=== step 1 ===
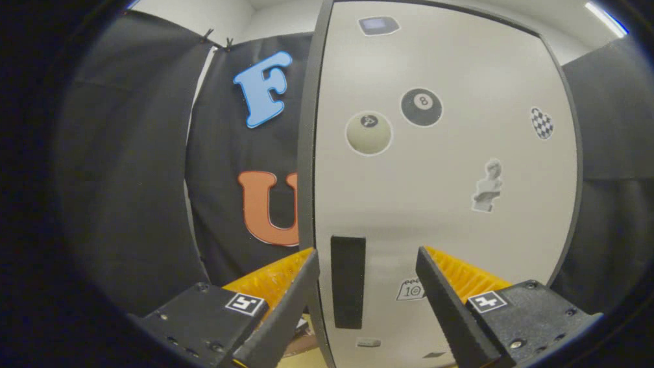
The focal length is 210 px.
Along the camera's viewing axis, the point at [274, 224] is 66.0 cm out.
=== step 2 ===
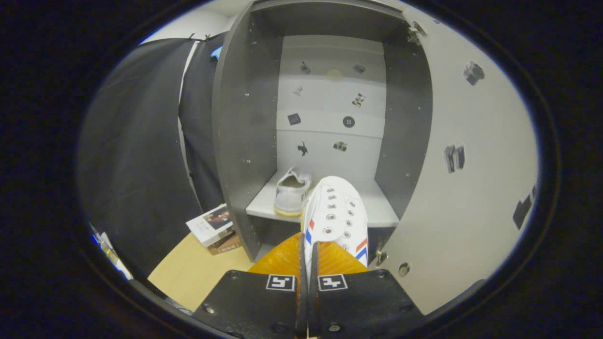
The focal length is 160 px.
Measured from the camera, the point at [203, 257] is 43.8 cm away.
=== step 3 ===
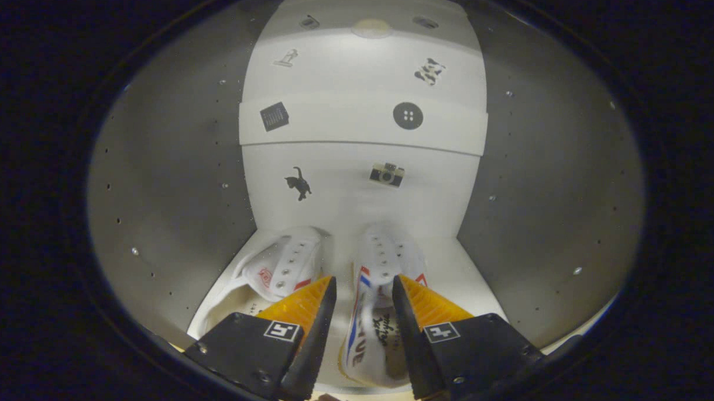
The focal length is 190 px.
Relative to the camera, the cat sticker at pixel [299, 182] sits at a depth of 25.1 cm.
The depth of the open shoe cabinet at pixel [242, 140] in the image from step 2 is 30.6 cm.
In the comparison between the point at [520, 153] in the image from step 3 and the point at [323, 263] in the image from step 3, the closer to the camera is the point at [520, 153] in the image from step 3.
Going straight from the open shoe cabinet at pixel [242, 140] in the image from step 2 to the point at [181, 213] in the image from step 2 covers 85.5 cm.
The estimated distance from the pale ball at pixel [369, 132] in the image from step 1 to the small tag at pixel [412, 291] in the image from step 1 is 19.4 cm.
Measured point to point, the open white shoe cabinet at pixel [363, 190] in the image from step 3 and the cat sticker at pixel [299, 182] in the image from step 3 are 8.8 cm apart.
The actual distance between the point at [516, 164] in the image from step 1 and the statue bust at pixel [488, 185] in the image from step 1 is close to 5.0 cm.
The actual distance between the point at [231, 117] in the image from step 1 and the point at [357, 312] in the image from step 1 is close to 78.1 cm.
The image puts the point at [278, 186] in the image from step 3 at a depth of 25.4 cm.
